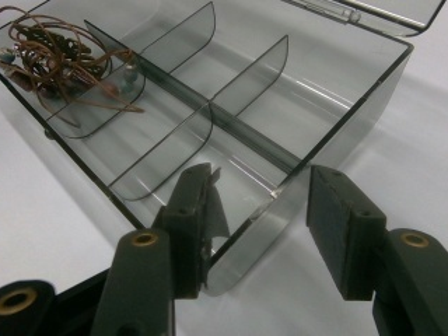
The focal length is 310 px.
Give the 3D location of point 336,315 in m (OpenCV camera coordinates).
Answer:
(0.043, 0.056, 0.115)

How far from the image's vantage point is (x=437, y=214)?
0.13m

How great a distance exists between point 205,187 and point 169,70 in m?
0.13

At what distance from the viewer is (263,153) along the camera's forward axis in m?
0.15

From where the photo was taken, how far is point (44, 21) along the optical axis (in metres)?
0.18

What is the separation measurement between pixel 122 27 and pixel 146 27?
1.9 centimetres

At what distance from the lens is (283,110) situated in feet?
0.56

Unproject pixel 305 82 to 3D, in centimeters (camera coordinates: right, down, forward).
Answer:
(4.8, -5.0, 17.8)

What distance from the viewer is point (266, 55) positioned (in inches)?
6.24

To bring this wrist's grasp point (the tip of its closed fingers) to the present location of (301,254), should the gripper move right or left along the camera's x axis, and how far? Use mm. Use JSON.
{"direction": "right", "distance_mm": 21}

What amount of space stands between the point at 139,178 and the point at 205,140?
40 mm

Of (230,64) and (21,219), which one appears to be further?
(230,64)

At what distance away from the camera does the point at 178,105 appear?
0.18m

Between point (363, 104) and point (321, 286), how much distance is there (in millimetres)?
73

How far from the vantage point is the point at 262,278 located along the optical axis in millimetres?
125

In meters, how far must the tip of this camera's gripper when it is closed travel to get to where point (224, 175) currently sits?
0.04

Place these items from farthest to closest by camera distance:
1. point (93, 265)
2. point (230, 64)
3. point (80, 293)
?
point (230, 64) > point (93, 265) > point (80, 293)

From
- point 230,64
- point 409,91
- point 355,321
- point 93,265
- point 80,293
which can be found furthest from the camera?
point 230,64

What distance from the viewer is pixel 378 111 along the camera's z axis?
0.475ft

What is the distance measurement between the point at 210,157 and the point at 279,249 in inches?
2.29

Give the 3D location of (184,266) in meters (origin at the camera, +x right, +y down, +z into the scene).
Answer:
(-0.009, 0.023, 0.071)

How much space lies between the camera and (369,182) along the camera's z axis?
0.14 meters

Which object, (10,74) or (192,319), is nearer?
(192,319)

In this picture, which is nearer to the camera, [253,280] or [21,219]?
[253,280]

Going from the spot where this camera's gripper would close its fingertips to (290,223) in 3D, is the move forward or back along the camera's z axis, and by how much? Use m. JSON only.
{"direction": "forward", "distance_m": 0.023}

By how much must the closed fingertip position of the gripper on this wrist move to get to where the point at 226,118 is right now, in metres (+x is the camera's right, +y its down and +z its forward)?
(-0.011, -0.031, 0.036)

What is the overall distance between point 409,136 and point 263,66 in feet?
0.28
